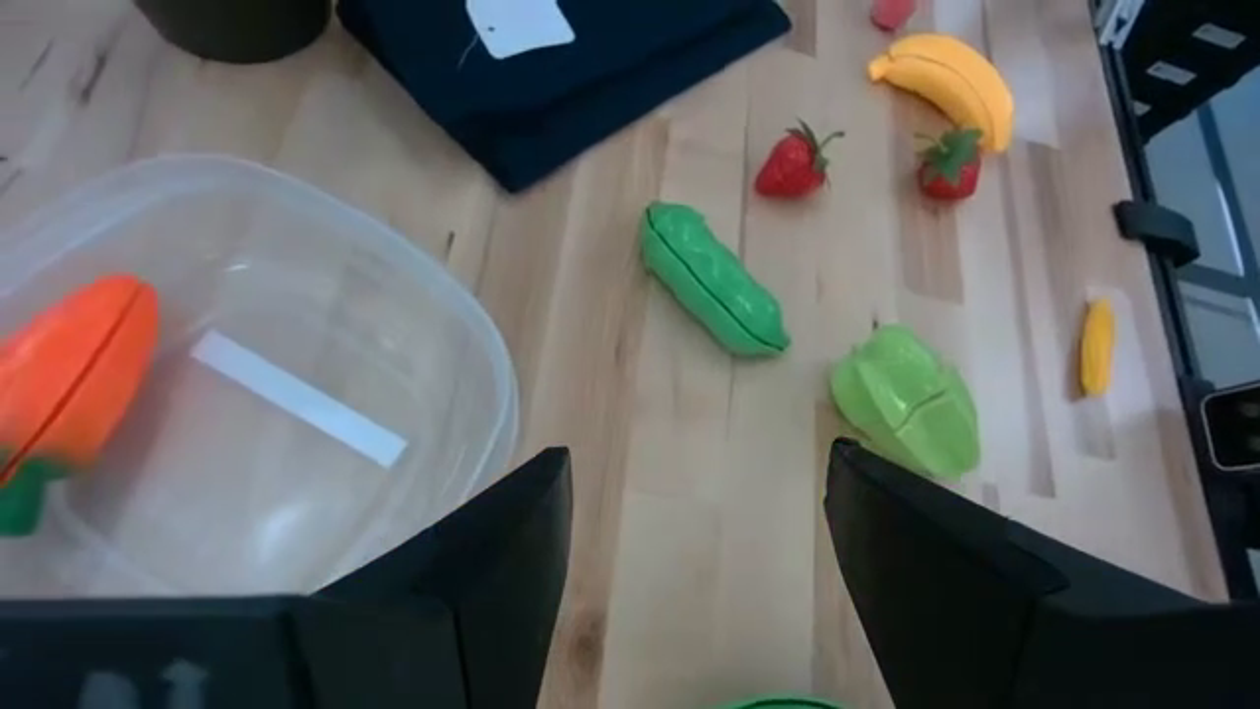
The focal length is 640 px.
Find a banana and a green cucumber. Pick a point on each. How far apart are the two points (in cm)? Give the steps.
Banana: at (945, 85), depth ≈ 38.3 cm
Green cucumber: at (713, 278), depth ≈ 28.6 cm
Difference in the image plane ≈ 20.0 cm
Depth difference = 38.3 - 28.6 = 9.7 cm
Straight-line distance = sqrt(difference in the image plane^2 + depth difference^2) = sqrt(20.0^2 + 9.7^2) = 22.2 cm
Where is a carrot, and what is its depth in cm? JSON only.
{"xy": [77, 371], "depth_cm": 19.9}
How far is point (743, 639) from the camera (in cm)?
25.8
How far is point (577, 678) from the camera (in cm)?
23.8
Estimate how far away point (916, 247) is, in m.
0.358
